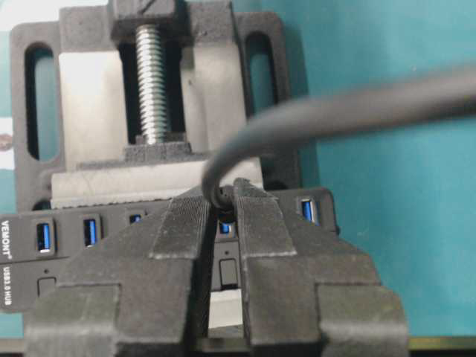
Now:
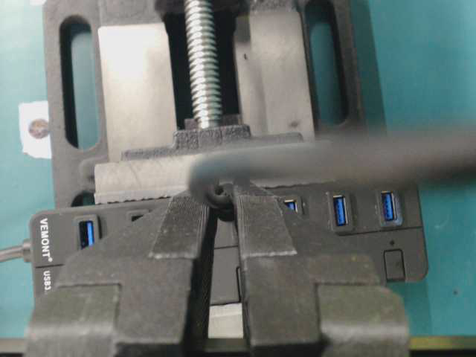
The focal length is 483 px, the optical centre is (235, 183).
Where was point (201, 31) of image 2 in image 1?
[150, 60]
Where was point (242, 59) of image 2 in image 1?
[187, 84]
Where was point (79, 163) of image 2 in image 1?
[39, 174]
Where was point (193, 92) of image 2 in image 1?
[142, 112]
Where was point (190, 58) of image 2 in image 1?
[140, 83]
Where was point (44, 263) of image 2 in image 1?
[4, 260]
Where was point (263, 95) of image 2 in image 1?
[205, 116]
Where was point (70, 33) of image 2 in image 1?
[34, 57]
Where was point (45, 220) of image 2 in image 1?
[6, 222]
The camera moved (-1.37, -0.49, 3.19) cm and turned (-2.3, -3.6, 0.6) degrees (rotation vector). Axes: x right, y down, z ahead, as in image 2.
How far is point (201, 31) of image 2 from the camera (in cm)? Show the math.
Same point in image 1: (150, 60)
Lens distortion: small
With the camera's turn undone = (150, 60) rotated by (2.3, 3.6, -0.6) degrees = (179, 41)
Shift in x = 179 - 201 = -22 px
Pixels from centre = 179 - 235 = -56 px
Depth = (focal length * move right - pixels from centre * move ahead) / shift = (483 * (-1.37) - (-56) * 3.19) / (-22) = (-661.71 - (-178.64)) / (-22) = -483.07 / (-22) = 22.0 cm
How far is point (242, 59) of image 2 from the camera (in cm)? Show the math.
Same point in image 1: (187, 84)
Lens distortion: small
With the camera's turn undone = (187, 84) rotated by (2.3, 3.6, -0.6) degrees = (216, 64)
Shift in x = 216 - 242 = -26 px
Pixels from centre = 216 - 235 = -19 px
Depth = (focal length * move right - pixels from centre * move ahead) / shift = (483 * (-1.37) - (-19) * 3.19) / (-26) = (-661.71 - (-60.61)) / (-26) = -601.1 / (-26) = 23.1 cm
